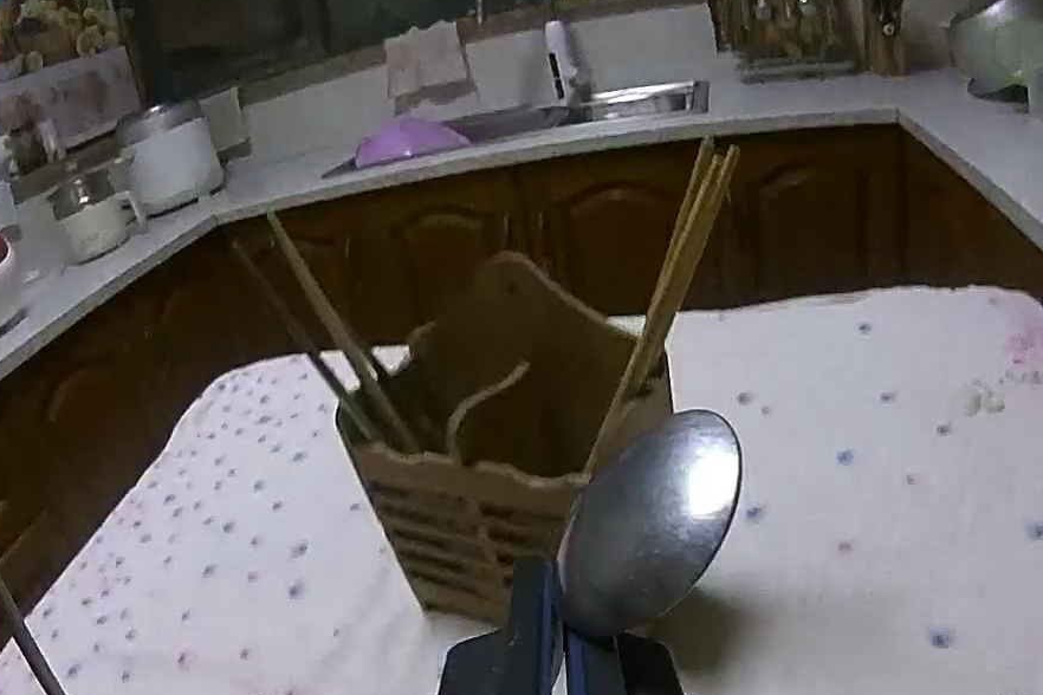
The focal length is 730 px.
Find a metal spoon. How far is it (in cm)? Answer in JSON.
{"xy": [647, 524], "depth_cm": 9.9}
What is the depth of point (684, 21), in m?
1.56
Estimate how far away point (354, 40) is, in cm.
191.2
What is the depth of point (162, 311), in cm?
133.3
